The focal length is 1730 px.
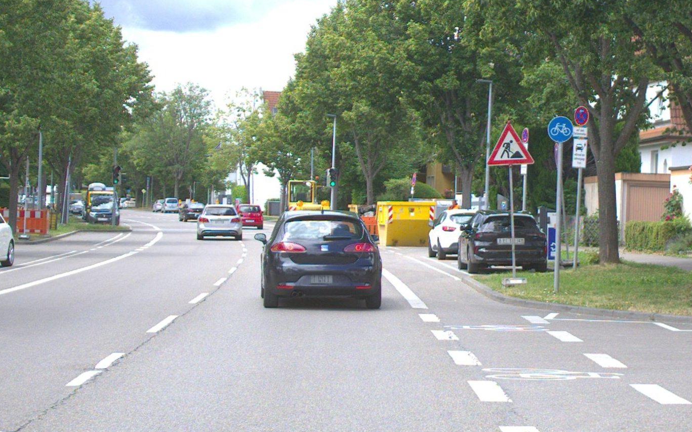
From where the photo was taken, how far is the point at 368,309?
25.2 m

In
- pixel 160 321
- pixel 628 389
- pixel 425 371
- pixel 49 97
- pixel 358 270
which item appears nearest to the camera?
pixel 628 389

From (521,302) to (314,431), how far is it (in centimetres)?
1585

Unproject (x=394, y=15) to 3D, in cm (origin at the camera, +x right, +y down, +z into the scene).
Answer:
(177, -726, 6335)

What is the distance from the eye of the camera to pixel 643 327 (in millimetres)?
22593

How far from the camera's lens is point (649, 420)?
12602mm

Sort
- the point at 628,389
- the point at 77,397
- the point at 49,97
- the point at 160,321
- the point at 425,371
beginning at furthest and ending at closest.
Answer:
the point at 49,97 → the point at 160,321 → the point at 425,371 → the point at 628,389 → the point at 77,397

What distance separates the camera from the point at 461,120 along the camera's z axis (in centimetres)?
6733

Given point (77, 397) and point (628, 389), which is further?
point (628, 389)

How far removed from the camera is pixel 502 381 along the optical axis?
1517 cm

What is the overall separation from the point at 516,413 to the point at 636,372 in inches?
145

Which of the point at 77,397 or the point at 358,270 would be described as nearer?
the point at 77,397

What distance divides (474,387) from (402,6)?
2058 inches

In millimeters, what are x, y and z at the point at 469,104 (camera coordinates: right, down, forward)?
(4652, -4156, 65316)

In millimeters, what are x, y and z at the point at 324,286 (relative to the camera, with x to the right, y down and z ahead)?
(-301, 980, 24232)

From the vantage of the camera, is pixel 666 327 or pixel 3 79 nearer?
pixel 666 327

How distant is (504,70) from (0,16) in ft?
69.6

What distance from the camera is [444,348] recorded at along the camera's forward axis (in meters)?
18.6

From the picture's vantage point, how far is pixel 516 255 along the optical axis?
126 ft

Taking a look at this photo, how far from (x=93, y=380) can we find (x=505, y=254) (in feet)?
78.7

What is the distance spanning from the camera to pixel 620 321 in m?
23.6

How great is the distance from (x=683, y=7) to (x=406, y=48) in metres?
37.3

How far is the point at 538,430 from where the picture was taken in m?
12.0
